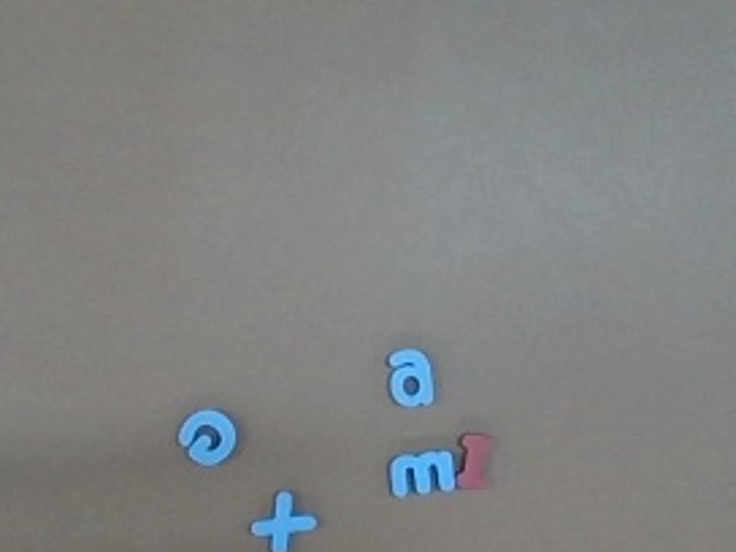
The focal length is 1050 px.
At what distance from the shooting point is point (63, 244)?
60.4 cm

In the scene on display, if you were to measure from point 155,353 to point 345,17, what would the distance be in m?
0.218

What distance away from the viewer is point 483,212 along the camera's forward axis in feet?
1.984

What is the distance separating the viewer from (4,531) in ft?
1.974

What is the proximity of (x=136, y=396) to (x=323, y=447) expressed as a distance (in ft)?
0.369

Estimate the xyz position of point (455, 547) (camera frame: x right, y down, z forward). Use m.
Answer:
(0.051, 0.160, 0.602)

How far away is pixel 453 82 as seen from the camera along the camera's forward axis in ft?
1.985

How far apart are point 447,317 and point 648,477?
14.9cm

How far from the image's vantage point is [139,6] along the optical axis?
60.6cm

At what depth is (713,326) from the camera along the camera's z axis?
60.3cm

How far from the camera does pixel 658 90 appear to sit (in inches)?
23.82

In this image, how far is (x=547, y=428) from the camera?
603 millimetres

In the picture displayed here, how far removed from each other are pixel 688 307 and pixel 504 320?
10.5cm

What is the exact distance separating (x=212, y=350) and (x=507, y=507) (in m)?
0.194

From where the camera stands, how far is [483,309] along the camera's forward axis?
0.604 meters

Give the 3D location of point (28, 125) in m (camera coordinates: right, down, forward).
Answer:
(-0.194, -0.084, 0.605)

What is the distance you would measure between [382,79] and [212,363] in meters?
0.188

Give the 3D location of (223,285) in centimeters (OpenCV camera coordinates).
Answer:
(-8.3, 0.7, 60.4)
